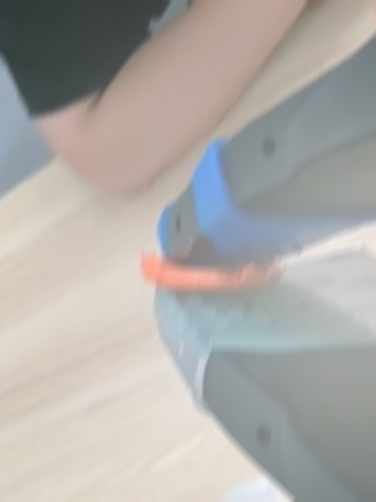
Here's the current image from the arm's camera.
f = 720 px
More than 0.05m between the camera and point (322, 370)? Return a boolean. True
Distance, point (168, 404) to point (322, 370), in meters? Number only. 0.453
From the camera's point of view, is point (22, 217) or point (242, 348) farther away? point (22, 217)
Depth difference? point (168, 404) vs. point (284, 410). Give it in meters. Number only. 0.454
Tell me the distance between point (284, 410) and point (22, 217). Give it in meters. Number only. 0.647
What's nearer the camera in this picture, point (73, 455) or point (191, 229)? point (191, 229)
